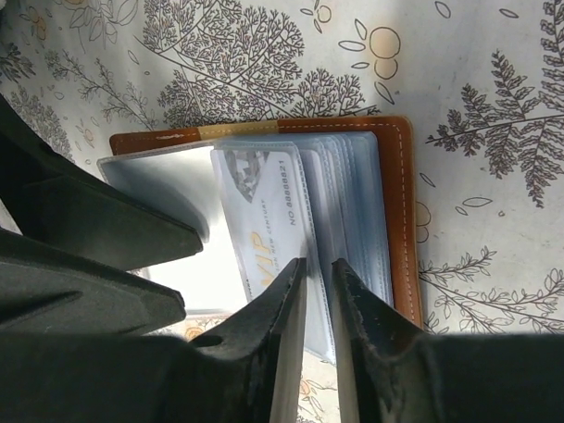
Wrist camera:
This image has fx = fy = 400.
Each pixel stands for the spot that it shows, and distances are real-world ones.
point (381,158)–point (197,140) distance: 10 cm
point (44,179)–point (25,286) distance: 6 cm
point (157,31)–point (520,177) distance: 16 cm
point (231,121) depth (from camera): 18 cm
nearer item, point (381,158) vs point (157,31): point (381,158)
